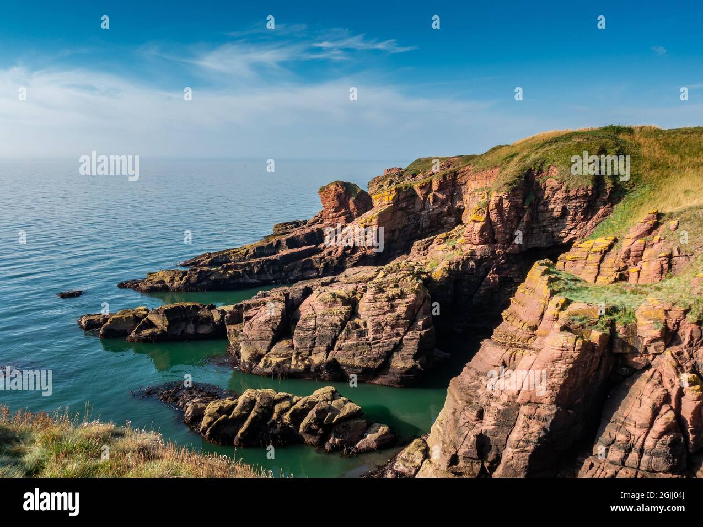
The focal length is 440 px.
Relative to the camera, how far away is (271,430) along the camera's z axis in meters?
25.3

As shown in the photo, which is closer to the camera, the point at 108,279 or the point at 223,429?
the point at 223,429

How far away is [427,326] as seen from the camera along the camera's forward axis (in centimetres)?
3186

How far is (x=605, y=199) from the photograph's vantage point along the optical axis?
35135 mm

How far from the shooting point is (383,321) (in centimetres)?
3146

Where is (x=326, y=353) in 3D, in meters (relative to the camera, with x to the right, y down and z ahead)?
(-1.84, 6.70, 32.51)

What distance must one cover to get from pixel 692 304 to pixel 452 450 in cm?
1266

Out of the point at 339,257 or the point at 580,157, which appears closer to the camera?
the point at 580,157

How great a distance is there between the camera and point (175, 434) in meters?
26.5

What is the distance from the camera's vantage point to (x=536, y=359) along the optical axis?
19703mm

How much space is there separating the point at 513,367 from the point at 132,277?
52.6 meters

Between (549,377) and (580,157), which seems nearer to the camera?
(549,377)

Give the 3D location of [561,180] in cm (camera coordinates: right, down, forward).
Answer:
(1767, -698, 3668)

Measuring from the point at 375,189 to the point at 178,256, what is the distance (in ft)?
113

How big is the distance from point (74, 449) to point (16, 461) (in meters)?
1.24

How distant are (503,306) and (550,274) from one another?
12298mm

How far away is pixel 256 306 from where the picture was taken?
122 ft

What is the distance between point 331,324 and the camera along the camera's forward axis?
32.7 metres

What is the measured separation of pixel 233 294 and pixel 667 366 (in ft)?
150

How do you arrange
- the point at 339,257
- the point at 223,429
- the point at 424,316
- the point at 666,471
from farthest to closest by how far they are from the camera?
the point at 339,257, the point at 424,316, the point at 223,429, the point at 666,471

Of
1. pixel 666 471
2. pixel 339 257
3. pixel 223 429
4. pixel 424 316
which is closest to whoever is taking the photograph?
pixel 666 471

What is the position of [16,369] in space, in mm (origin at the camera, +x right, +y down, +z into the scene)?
(-26395, 8357, 34587)

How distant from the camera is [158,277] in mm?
56329
